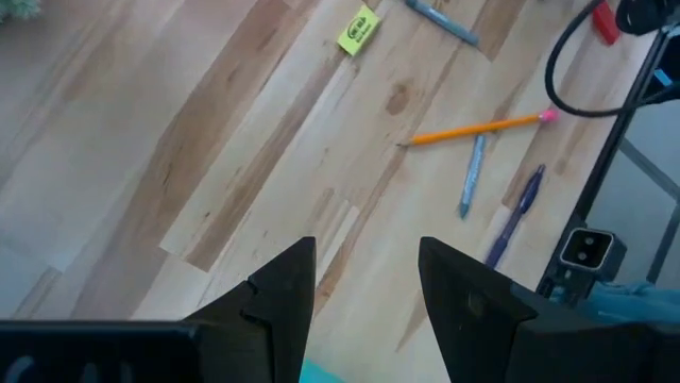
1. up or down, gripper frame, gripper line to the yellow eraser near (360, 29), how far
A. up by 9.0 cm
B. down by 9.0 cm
A.
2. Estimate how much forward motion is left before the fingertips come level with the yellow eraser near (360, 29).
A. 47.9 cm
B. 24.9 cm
B.
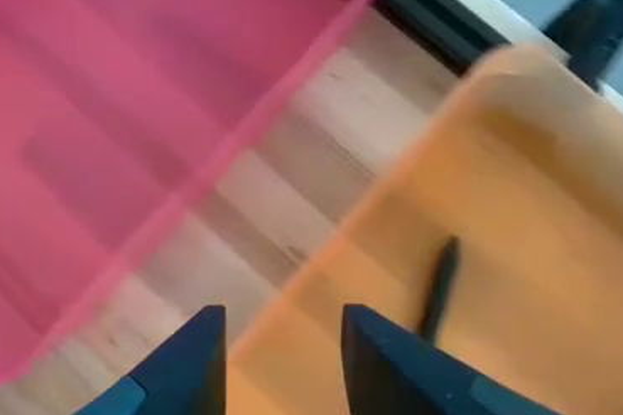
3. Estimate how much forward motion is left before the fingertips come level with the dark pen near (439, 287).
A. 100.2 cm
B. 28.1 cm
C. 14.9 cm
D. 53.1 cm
C.
